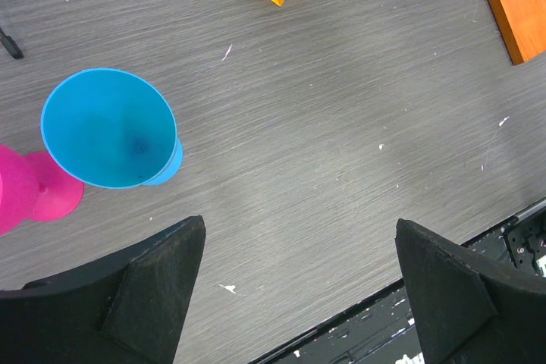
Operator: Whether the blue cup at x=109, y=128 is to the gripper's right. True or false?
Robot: False.
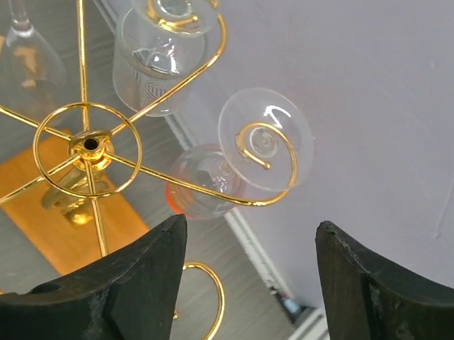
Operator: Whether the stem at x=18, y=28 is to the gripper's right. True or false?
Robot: False.
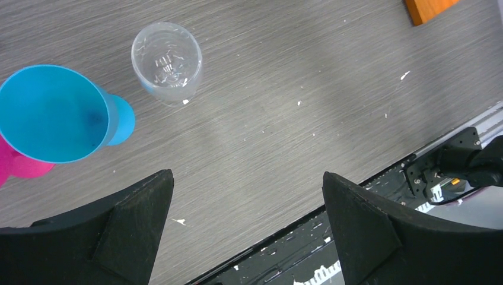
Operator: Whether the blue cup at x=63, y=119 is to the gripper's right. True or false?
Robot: False.
